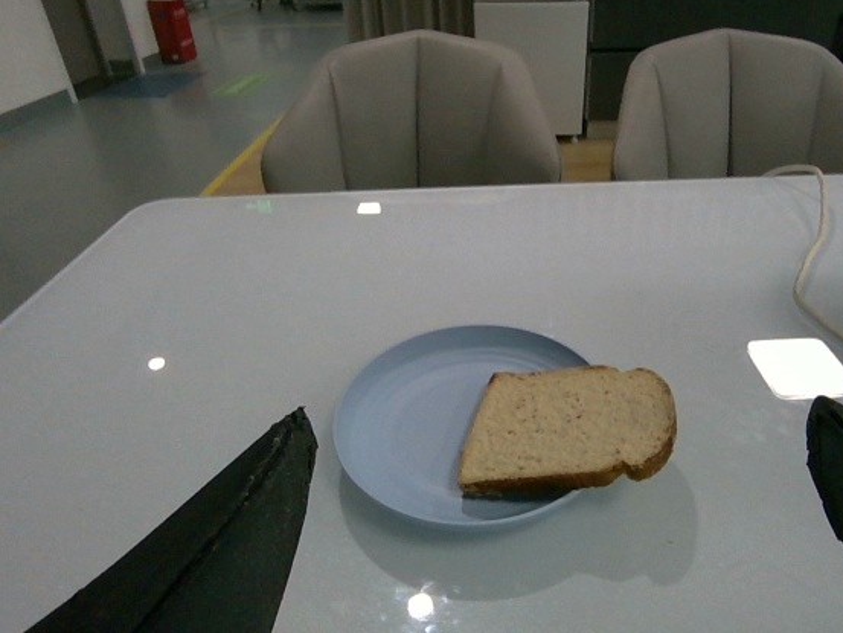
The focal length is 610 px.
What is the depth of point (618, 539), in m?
0.37
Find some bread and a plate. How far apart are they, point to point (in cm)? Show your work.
Bread: at (567, 427), depth ≈ 39.8 cm
Plate: at (404, 415), depth ≈ 45.5 cm
Difference in the image plane ≈ 11.5 cm
Depth difference = 45.5 − 39.8 = 5.7 cm
Straight-line distance = √(difference in the image plane² + depth difference²) = √(11.5² + 5.7²) = 12.8 cm
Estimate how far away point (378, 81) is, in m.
1.00
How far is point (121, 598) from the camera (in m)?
0.06
